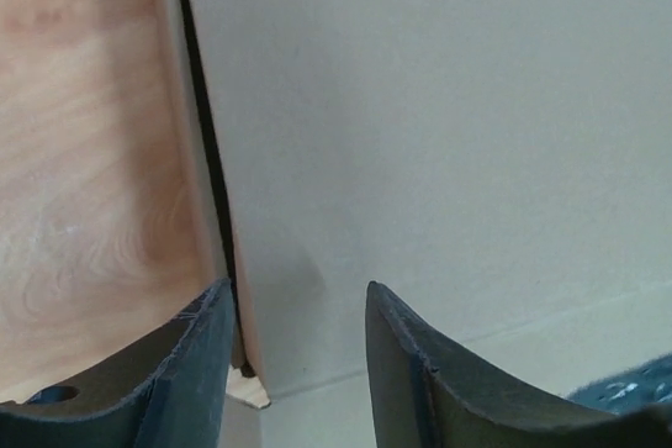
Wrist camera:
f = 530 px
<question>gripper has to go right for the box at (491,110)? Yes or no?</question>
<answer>yes</answer>
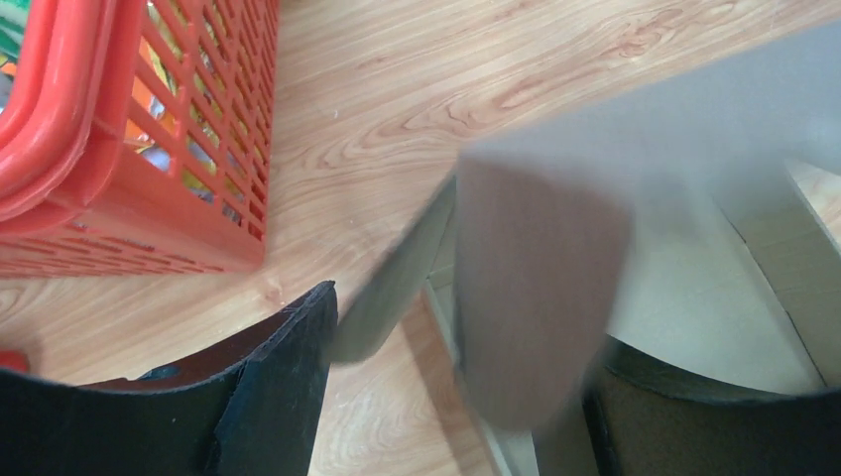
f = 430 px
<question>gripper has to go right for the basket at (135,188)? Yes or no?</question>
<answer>no</answer>
